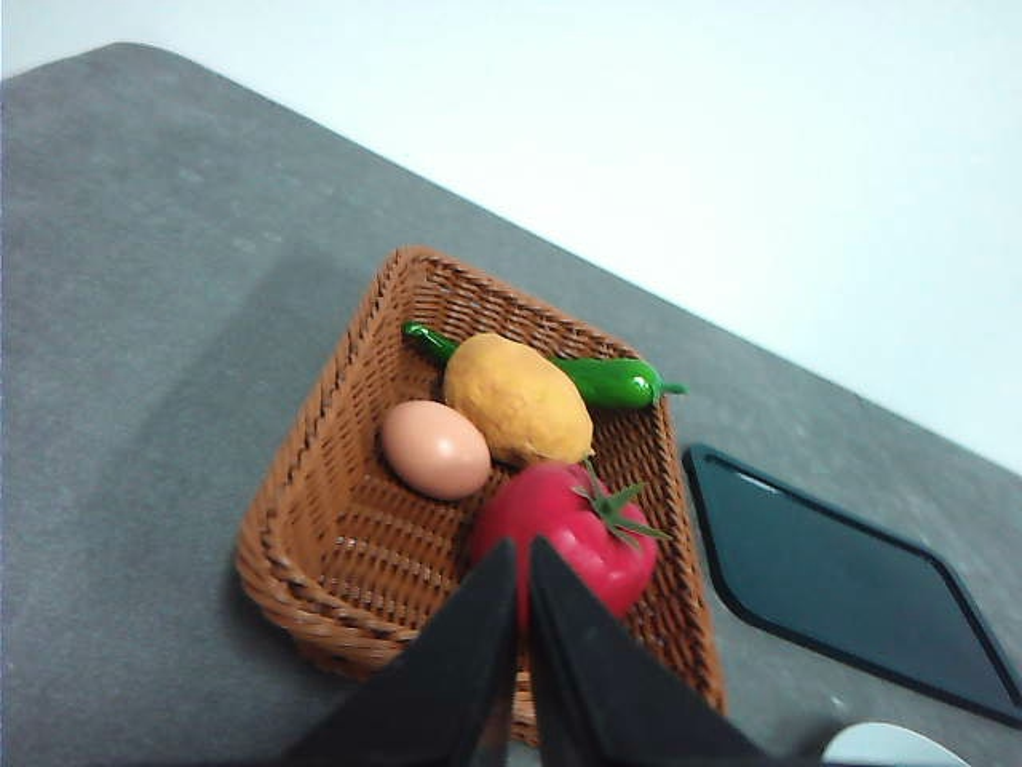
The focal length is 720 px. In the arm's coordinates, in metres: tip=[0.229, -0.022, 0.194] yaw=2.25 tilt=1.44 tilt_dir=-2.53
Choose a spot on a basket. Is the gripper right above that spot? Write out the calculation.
Basket: pixel (348, 558)
Where the gripper would land: below the picture
Gap right in the picture ≈ -0.008 m
Gap up in the picture ≈ 0.151 m
Picture right, in the arm's axes = (cos(yaw), sin(yaw)) = (cos(2.25), sin(2.25)) = (-0.628, 0.778)
Picture up, in the arm's axes = (-sin(yaw), cos(yaw)) = (-0.778, -0.628)
Move = gap right * picture right + gap up * picture up = -0.008 * (-0.628, 0.778) + 0.151 * (-0.778, -0.628) = (-0.112, -0.101) m
New position = tip + move = (0.229, -0.022) + (-0.112, -0.101) = (0.117, -0.123) m
Distance to move = sqrt((-0.112)^2 + (-0.101)^2) = 0.151 m
Lined up (within 0.02 m)? 0.151 >= 0.02, so no
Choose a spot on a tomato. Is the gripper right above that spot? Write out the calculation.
Tomato: pixel (559, 502)
Where the gripper would land: below the picture
Gap right in the picture ≈ 0.060 m
Gap up in the picture ≈ 0.149 m
Picture right, in the arm's axes = (cos(yaw), sin(yaw)) = (cos(2.25), sin(2.25)) = (-0.628, 0.778)
Picture up, in the arm's axes = (-sin(yaw), cos(yaw)) = (-0.778, -0.628)
Move = gap right * picture right + gap up * picture up = 0.060 * (-0.628, 0.778) + 0.149 * (-0.778, -0.628) = (-0.154, -0.047) m
New position = tip + move = (0.229, -0.022) + (-0.154, -0.047) = (0.075, -0.069) m
Distance to move = sqrt((-0.154)^2 + (-0.047)^2) = 0.161 m
Lined up (within 0.02 m)? 0.161 >= 0.02, so no
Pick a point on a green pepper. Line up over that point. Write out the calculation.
Green pepper: pixel (609, 382)
Where the gripper would land: below the picture
Gap right in the picture ≈ 0.103 m
Gap up in the picture ≈ 0.298 m
Picture right, in the arm's axes = (cos(yaw), sin(yaw)) = (cos(2.25), sin(2.25)) = (-0.628, 0.778)
Picture up, in the arm's axes = (-sin(yaw), cos(yaw)) = (-0.778, -0.628)
Move = gap right * picture right + gap up * picture up = 0.103 * (-0.628, 0.778) + 0.298 * (-0.778, -0.628) = (-0.297, -0.107) m
New position = tip + move = (0.229, -0.022) + (-0.297, -0.107) = (-0.068, -0.129) m
Distance to move = sqrt((-0.297)^2 + (-0.107)^2) = 0.316 m
Lined up before the move (within 0.02 m)? 0.316 >= 0.02, so no
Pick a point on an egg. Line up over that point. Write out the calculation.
Egg: pixel (435, 448)
Where the gripper would land: below the picture
Gap right in the picture ≈ 0.010 m
Gap up in the picture ≈ 0.197 m
Picture right, in the arm's axes = (cos(yaw), sin(yaw)) = (cos(2.25), sin(2.25)) = (-0.628, 0.778)
Picture up, in the arm's axes = (-sin(yaw), cos(yaw)) = (-0.778, -0.628)
Move = gap right * picture right + gap up * picture up = 0.010 * (-0.628, 0.778) + 0.197 * (-0.778, -0.628) = (-0.160, -0.116) m
New position = tip + move = (0.229, -0.022) + (-0.160, -0.116) = (0.069, -0.138) m
Distance to move = sqrt((-0.160)^2 + (-0.116)^2) = 0.198 m
Lined up before the move (within 0.02 m)? 0.198 >= 0.02, so no
